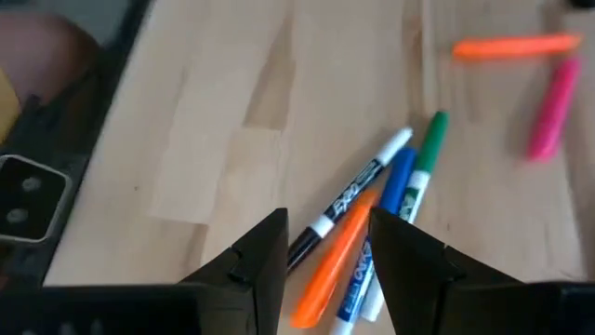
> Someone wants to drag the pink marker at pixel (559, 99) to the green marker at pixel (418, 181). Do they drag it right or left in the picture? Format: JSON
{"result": "left"}
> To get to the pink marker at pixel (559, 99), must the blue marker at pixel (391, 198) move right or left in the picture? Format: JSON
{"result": "right"}
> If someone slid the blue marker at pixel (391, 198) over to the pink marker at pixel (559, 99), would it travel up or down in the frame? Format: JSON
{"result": "up"}
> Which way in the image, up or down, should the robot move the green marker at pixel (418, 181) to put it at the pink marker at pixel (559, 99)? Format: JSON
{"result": "up"}
